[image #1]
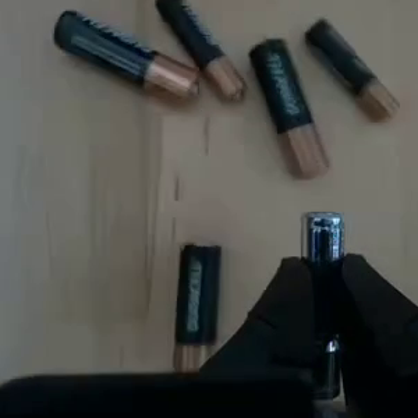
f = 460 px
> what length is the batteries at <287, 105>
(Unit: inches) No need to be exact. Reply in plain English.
It comes to about 2 in.
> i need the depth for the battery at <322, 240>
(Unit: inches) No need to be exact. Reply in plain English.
Roughly 4 in from the viewpoint.
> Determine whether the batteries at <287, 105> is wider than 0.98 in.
No.
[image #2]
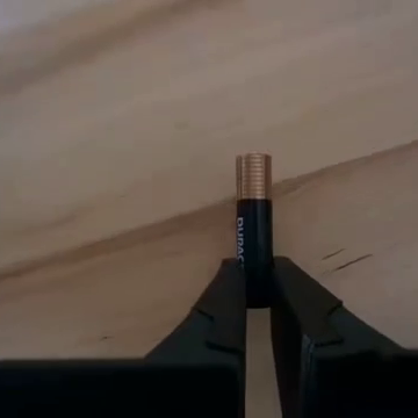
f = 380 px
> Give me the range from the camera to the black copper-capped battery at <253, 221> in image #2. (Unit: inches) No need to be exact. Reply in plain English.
Maybe 4 in.
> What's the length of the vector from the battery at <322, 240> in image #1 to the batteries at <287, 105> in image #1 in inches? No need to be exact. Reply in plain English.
Approximately 3 in.
